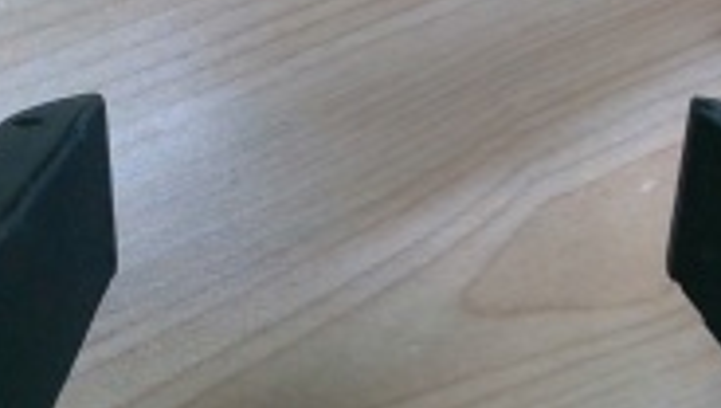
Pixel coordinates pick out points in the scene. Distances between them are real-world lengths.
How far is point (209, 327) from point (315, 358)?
0.018 metres

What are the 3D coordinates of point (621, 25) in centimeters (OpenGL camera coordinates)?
(5.1, 3.5, -16.8)

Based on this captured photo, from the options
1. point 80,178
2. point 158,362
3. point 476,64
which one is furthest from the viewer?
point 476,64

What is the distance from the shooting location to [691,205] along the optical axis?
10.0 centimetres

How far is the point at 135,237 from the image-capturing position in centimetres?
14.7

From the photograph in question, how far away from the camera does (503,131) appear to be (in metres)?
0.159

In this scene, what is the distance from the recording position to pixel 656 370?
0.487ft

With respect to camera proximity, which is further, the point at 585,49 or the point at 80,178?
the point at 585,49

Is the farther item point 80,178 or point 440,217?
point 440,217

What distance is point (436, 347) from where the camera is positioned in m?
0.147

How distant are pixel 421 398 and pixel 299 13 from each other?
0.074 meters

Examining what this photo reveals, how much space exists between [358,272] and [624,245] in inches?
1.87

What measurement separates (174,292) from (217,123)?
3.1 cm

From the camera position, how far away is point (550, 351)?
148mm

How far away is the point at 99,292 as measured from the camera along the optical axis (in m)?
0.098

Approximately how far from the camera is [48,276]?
0.082 meters

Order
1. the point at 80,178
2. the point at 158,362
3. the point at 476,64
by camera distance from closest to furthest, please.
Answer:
the point at 80,178 → the point at 158,362 → the point at 476,64

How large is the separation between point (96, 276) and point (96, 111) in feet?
0.061

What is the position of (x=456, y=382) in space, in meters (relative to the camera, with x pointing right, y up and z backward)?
(0.015, -0.029, -0.145)

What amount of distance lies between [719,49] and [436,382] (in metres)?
0.086

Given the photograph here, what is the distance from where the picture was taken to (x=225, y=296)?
146mm

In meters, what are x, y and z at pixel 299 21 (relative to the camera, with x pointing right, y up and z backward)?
(-0.012, 0.035, -0.162)

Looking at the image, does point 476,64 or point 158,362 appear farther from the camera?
point 476,64
